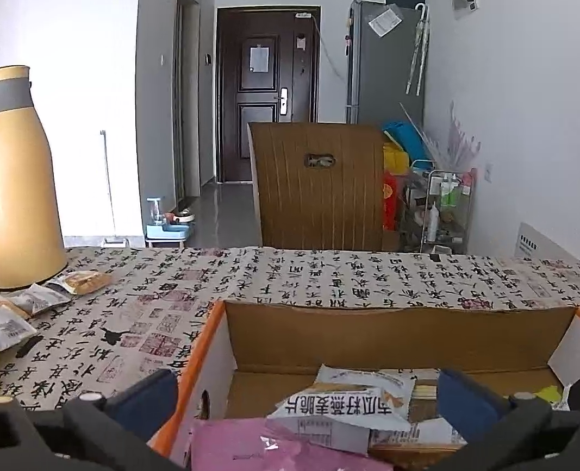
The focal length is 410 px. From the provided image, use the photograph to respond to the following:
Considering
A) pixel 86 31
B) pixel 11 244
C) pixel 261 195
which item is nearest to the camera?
pixel 11 244

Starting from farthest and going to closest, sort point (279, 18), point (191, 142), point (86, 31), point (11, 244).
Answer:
1. point (279, 18)
2. point (191, 142)
3. point (86, 31)
4. point (11, 244)

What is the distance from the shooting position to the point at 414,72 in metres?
2.745

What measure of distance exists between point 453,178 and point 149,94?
211.7 centimetres

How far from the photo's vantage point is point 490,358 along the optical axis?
322mm

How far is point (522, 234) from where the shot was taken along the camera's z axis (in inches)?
55.08

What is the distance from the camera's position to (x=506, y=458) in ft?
0.202

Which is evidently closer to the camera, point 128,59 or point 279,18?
point 128,59

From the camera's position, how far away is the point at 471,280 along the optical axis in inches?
20.77

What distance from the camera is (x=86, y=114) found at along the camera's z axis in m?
2.448

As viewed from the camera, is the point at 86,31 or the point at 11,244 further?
the point at 86,31

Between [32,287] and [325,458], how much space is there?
47.0cm

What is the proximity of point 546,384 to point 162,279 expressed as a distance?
0.468 meters

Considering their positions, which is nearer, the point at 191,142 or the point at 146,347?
the point at 146,347

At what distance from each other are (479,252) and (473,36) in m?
1.169

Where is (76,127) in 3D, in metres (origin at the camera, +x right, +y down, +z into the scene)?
(-1.473, -0.768, 2.472)

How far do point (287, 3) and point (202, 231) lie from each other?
9.512 feet

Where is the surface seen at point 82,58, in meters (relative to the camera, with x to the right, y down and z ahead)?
(-1.409, -1.229, 2.321)

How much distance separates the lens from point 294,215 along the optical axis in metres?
1.128

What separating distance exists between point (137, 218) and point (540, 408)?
2847 mm

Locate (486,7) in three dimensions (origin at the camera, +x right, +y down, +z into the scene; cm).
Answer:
(94.7, -116.1, 162.3)

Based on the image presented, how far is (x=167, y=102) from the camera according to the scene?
10.194 feet

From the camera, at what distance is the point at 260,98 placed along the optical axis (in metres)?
4.508
